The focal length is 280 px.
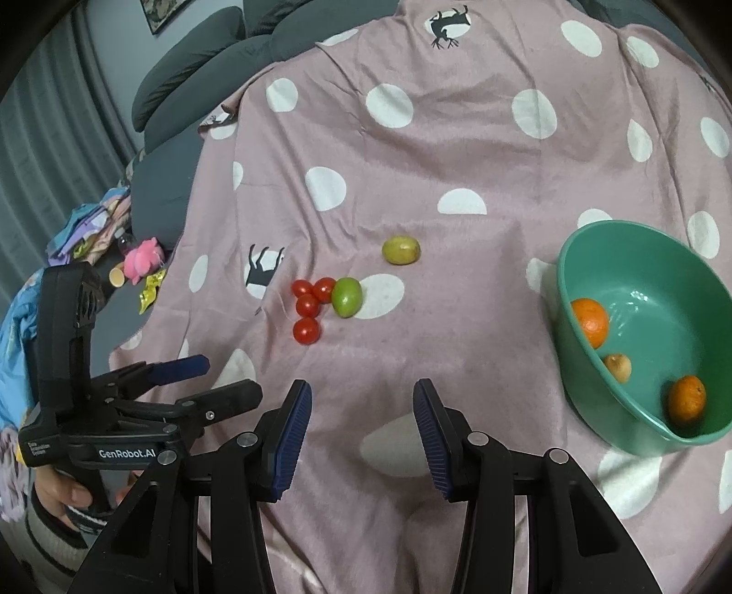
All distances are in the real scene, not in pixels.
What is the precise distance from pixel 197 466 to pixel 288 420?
0.115 feet

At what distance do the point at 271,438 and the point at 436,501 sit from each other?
12.0cm

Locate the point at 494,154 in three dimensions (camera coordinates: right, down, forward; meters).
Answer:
(0.176, -0.215, 0.308)

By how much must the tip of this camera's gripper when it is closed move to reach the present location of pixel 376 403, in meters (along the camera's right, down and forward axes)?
(0.008, 0.037, 0.091)

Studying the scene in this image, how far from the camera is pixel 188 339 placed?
1.073 ft

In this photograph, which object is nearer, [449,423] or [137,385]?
[449,423]

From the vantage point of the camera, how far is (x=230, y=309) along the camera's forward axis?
367mm

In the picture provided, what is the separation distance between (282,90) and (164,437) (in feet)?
1.631

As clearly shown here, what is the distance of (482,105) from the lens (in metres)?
0.271

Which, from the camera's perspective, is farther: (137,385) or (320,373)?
(320,373)

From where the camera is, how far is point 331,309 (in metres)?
0.318

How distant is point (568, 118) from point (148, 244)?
0.955 metres

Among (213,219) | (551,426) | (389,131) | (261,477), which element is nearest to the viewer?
(261,477)

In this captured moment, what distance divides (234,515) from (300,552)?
154mm

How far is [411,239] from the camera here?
12.68 inches

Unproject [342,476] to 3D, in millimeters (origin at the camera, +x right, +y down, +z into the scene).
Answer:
(-14, 107, 162)

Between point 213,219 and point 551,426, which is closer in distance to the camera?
point 551,426

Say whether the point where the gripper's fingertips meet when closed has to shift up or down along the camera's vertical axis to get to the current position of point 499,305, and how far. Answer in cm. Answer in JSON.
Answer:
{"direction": "up", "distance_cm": 4.3}

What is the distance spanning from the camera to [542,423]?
13.9 centimetres

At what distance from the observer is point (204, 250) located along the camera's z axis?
1.480ft

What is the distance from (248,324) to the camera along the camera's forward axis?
0.348 m

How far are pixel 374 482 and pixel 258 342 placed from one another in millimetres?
190

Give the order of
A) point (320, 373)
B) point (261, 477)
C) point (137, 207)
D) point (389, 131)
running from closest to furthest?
point (261, 477) → point (320, 373) → point (389, 131) → point (137, 207)

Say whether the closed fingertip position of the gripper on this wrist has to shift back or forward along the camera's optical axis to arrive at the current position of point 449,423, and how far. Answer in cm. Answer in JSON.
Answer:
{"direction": "back", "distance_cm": 4.3}

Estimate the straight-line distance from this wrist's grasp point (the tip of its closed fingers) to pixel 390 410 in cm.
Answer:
9.4

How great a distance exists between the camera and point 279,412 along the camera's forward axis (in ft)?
0.302

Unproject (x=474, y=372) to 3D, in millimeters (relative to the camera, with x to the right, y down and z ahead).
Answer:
(86, 47, 207)
